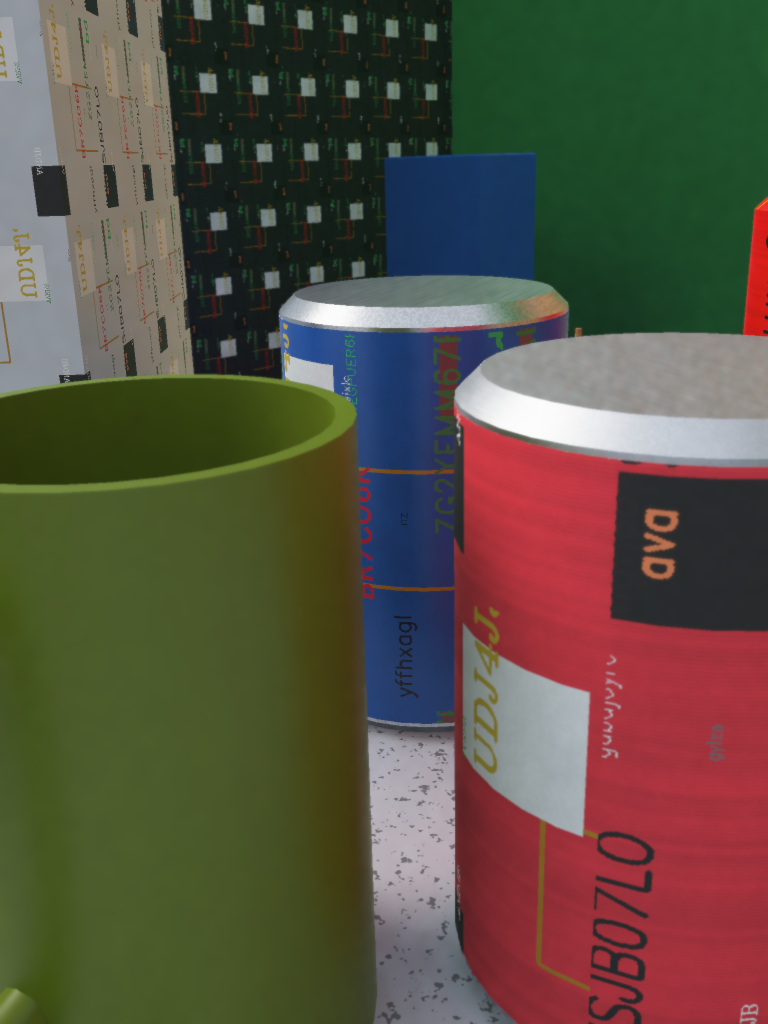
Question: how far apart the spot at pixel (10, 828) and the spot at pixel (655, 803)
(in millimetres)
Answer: Around 87 mm.

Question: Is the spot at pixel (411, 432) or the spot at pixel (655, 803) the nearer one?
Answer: The spot at pixel (655, 803).

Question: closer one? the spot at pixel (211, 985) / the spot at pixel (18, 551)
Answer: The spot at pixel (18, 551).

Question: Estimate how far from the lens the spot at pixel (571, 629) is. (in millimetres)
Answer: Around 138 mm.

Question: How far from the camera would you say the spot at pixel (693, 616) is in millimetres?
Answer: Around 130 mm.

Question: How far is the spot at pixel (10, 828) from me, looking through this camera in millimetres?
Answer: Around 132 mm.

